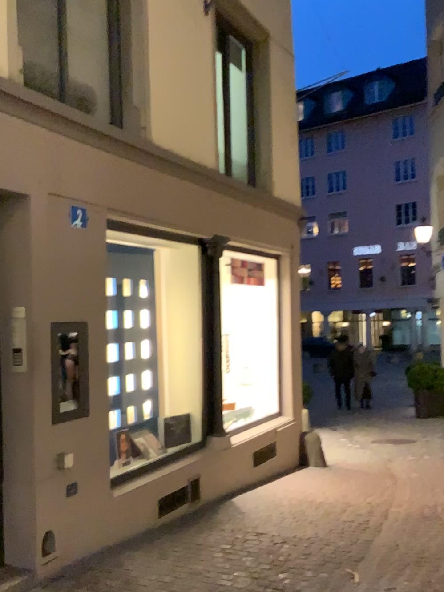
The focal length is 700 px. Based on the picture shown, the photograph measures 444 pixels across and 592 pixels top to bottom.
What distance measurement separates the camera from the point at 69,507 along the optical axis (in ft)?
15.2

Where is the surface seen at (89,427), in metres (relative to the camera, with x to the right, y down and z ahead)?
(-0.92, 0.91, 4.84)

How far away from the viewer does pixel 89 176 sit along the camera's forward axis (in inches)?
192

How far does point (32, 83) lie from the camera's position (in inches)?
171

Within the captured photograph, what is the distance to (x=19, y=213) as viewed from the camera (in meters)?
4.32

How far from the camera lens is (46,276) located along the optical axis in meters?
4.57

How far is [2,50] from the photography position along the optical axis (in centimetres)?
416

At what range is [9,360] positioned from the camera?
432 centimetres

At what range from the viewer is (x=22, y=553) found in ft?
14.0

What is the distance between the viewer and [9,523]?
4325 mm
